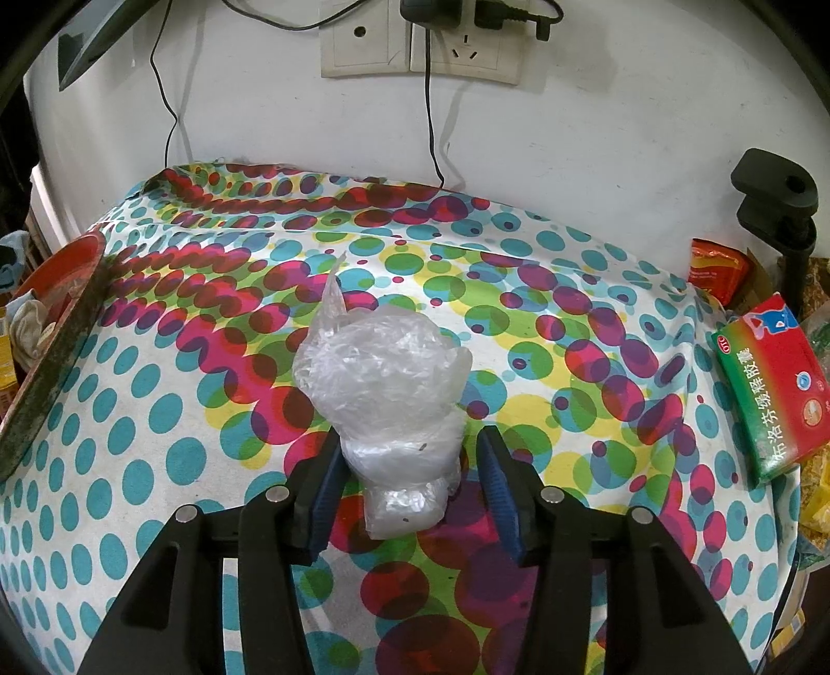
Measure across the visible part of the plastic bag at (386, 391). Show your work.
Actual size ≈ 4.7 cm
Endpoints: (328, 420), (469, 351)
Size in the image = √((469 - 328)² + (420 - 351)²) = 157 px
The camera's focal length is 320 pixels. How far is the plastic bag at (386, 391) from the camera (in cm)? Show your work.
Distance from the camera = focal length × actual size / size in the image = 320 × 4.7 / 157 = 9.6 cm
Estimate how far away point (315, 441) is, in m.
0.127
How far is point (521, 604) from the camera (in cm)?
8.5
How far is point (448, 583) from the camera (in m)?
0.092
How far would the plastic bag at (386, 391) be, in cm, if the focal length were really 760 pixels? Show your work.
Distance from the camera = focal length × actual size / size in the image = 760 × 4.7 / 157 = 22.8 cm
